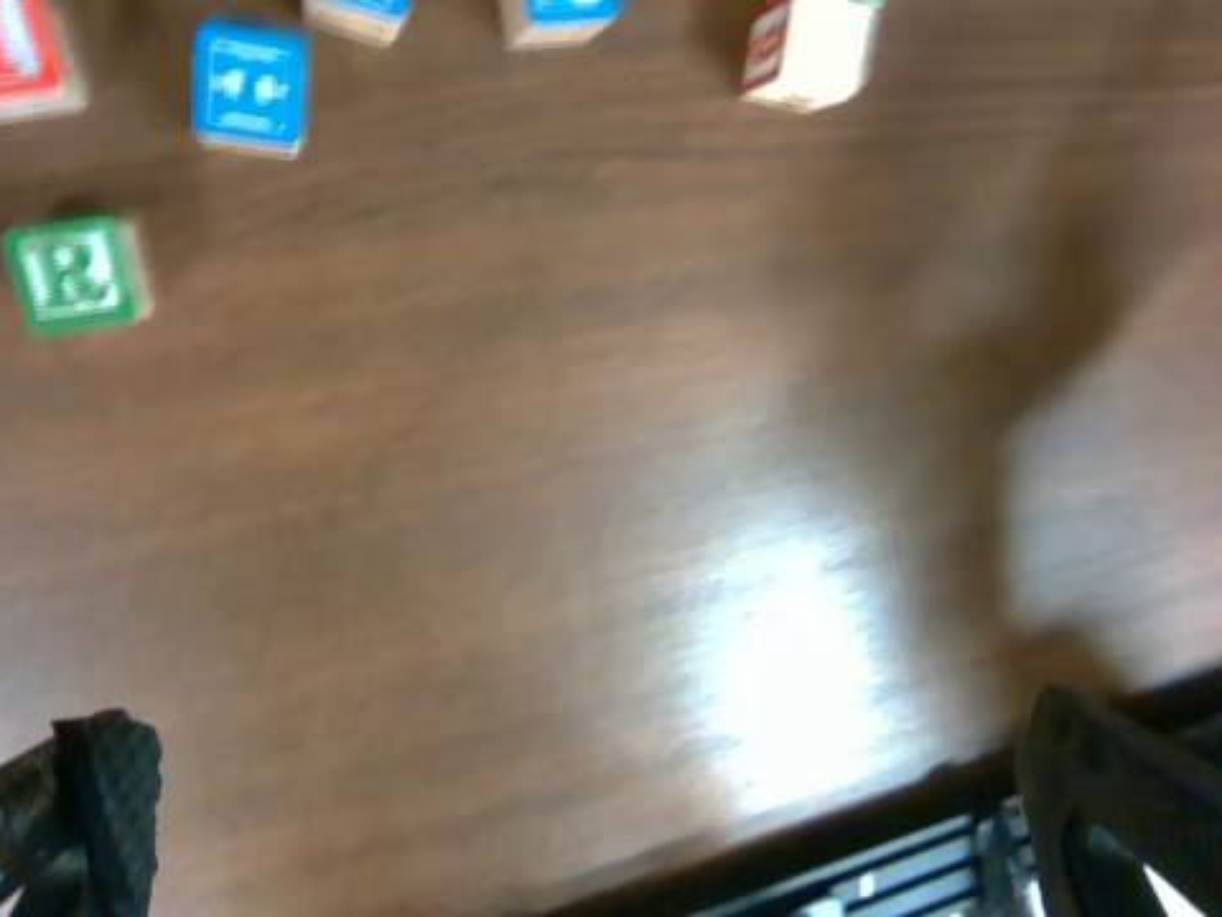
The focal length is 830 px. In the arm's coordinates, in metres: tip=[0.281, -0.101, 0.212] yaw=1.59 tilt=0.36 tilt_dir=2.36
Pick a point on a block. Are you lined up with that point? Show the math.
Block: pixel (72, 258)
Where the gripper would land: (402, 429)
Gap right in the picture ≈ -0.096 m
Gap up in the picture ≈ 0.060 m
Picture right, in the arm's axes = (cos(yaw), sin(yaw)) = (cos(1.59), sin(1.59)) = (-0.019, 1.000)
Picture up, in the arm's axes = (-sin(yaw), cos(yaw)) = (-1.000, -0.019)
Move = gap right × picture right + gap up × picture up = -0.096 × (-0.019, 1.000) + 0.060 × (-1.000, -0.019) = (-0.058, -0.097) m
Target = tip + move = (0.281, -0.101) + (-0.058, -0.097) = (0.223, -0.198) m
Distance to move = √((-0.058)² + (-0.097)²) = 0.113 m
Lined up (within 0.02 m)? 0.113 ≥ 0.02, so no
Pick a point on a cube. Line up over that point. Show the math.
Cube: pixel (248, 54)
Where the gripper would land: (402, 429)
Gap right in the picture ≈ -0.044 m
Gap up in the picture ≈ 0.119 m
Picture right, in the arm's axes = (cos(yaw), sin(yaw)) = (cos(1.59), sin(1.59)) = (-0.019, 1.000)
Picture up, in the arm's axes = (-sin(yaw), cos(yaw)) = (-1.000, -0.019)
Move = gap right × picture right + gap up × picture up = -0.044 × (-0.019, 1.000) + 0.119 × (-1.000, -0.019) = (-0.118, -0.046) m
Target = tip + move = (0.281, -0.101) + (-0.118, -0.046) = (0.163, -0.147) m
Distance to move = √((-0.118)² + (-0.046)²) = 0.127 m
Already lined up (within 0.02 m)? 0.127 ≥ 0.02, so no
